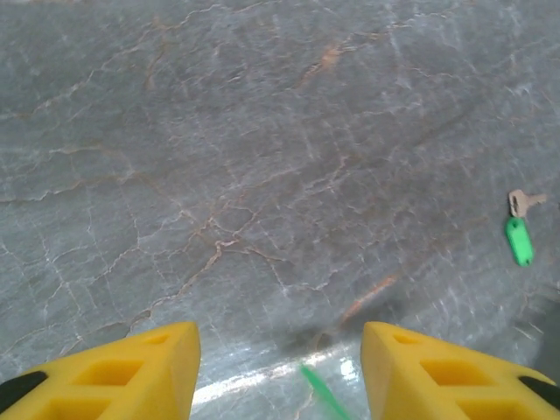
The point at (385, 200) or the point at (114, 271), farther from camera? The point at (385, 200)
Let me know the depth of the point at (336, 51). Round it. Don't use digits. Ten inches
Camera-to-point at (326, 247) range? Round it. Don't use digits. Nine inches
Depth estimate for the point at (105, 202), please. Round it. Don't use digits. Seven inches
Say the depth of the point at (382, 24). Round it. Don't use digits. Ten inches
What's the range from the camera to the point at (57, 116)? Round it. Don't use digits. Seven inches
